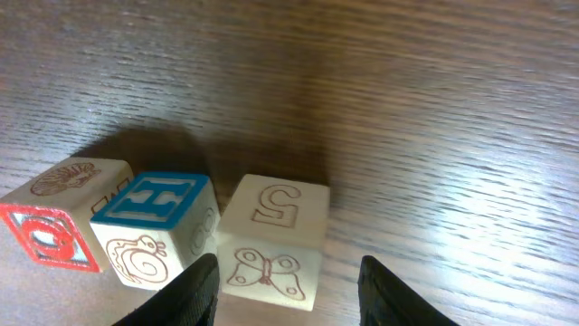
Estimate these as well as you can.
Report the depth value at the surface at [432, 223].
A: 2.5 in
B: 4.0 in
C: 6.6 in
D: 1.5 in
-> B
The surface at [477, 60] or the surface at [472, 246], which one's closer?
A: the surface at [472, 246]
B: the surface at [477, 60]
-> B
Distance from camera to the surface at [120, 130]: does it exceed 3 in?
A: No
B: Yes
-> B
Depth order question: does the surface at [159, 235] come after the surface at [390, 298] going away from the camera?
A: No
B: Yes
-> B
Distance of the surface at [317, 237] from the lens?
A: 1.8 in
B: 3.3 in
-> B
